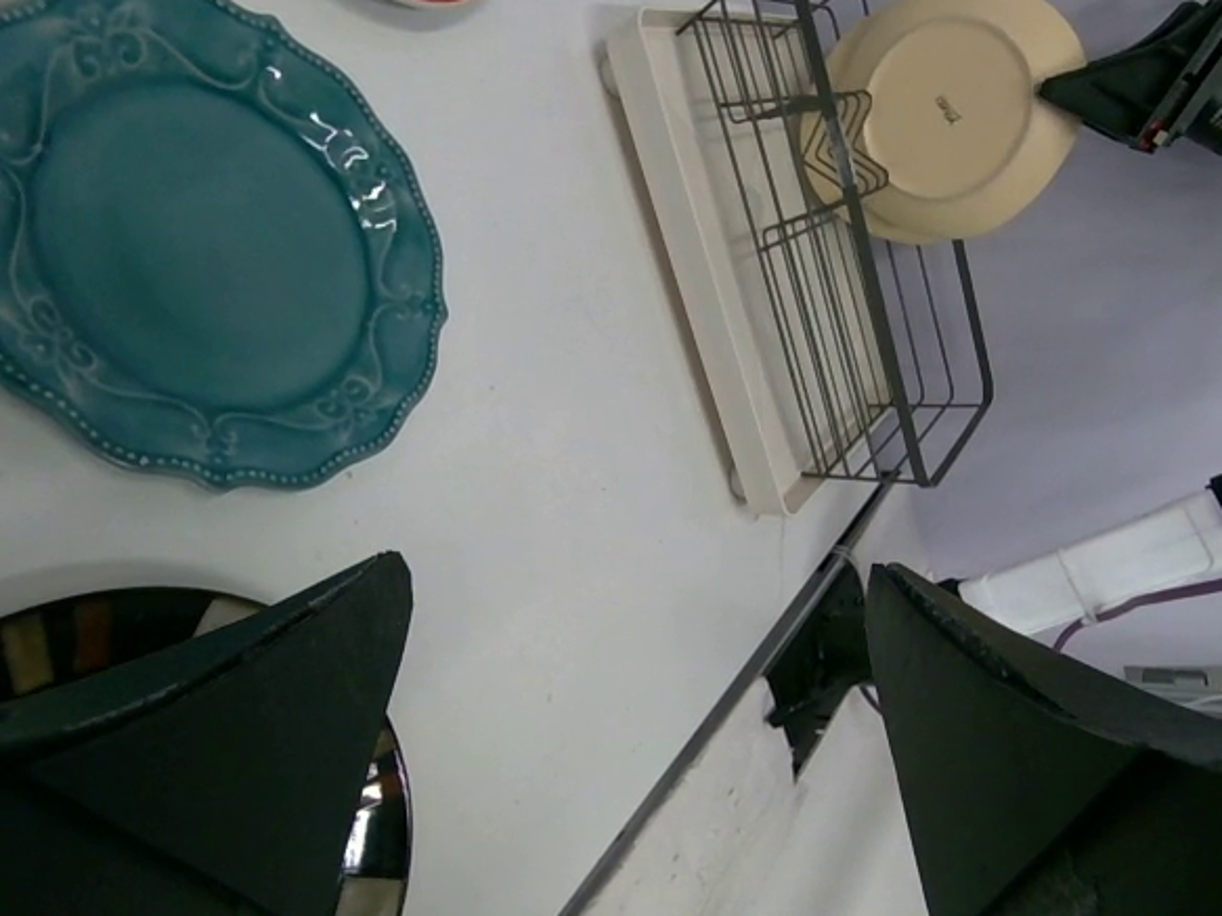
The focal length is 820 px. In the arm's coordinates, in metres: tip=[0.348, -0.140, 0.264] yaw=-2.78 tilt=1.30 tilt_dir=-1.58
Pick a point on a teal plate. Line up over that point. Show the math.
Teal plate: pixel (225, 313)
Going straight down, the gripper lands at: (130, 614)
Gap right in the picture ≈ 0.021 m
Gap up in the picture ≈ 0.127 m
Picture right, in the arm's axes = (cos(yaw), sin(yaw)) = (cos(-2.78), sin(-2.78)) = (-0.935, -0.354)
Picture up, in the arm's axes = (-sin(yaw), cos(yaw)) = (0.354, -0.935)
Move = gap right × picture right + gap up × picture up = 0.021 × (-0.935, -0.354) + 0.127 × (0.354, -0.935) = (0.025, -0.126) m
New position = tip + move = (0.348, -0.140) + (0.025, -0.126) = (0.373, -0.266) m
Distance to move = √(0.025² + (-0.126)²) = 0.128 m
Already lined up (within 0.02 m)? 0.128 ≥ 0.02, so no
